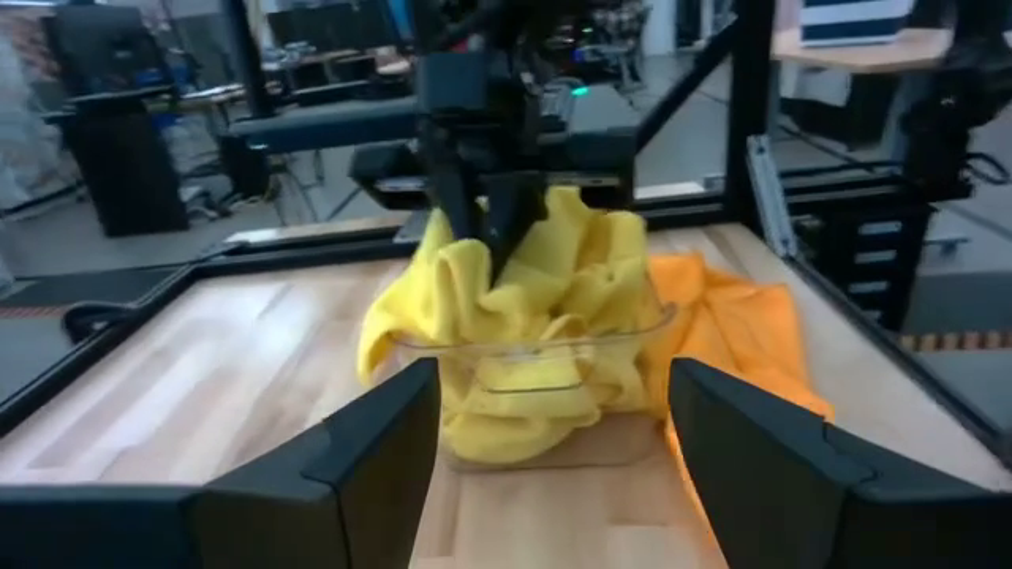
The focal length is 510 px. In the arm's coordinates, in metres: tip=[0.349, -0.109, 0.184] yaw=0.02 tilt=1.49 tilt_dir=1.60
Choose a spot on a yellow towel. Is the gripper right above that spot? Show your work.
Yellow towel: pixel (571, 291)
Spot straight below the gripper: below the image
Error right in the image ≈ 0.021 m
Error up in the image ≈ 0.199 m
Image right, in the arm's axes = (cos(yaw), sin(yaw)) = (cos(0.02), sin(0.02)) = (1.000, 0.020)
Image up, in the arm's axes = (-sin(yaw), cos(yaw)) = (-0.020, 1.000)
Move = error right × image right + error up × image up = 0.021 × (1.000, 0.020) + 0.199 × (-0.020, 1.000) = (0.017, 0.199) m
Goal = tip + move = (0.349, -0.109) + (0.017, 0.199) = (0.366, 0.090) m
Distance to move = √(0.017² + 0.199²) = 0.200 m
Lined up (within 0.02 m)? 0.200 ≥ 0.02, so no
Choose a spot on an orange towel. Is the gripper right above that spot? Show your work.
Orange towel: pixel (736, 331)
Spot straight below the gripper: below the image
Error right in the image ≈ 0.157 m
Error up in the image ≈ 0.267 m
Image right, in the arm's axes = (cos(yaw), sin(yaw)) = (cos(0.02), sin(0.02)) = (1.000, 0.020)
Image up, in the arm's axes = (-sin(yaw), cos(yaw)) = (-0.020, 1.000)
Move = error right × image right + error up × image up = 0.157 × (1.000, 0.020) + 0.267 × (-0.020, 1.000) = (0.152, 0.270) m
Goal = tip + move = (0.349, -0.109) + (0.152, 0.270) = (0.501, 0.161) m
Distance to move = √(0.152² + 0.270²) = 0.310 m
Lined up (within 0.02 m)? 0.310 ≥ 0.02, so no
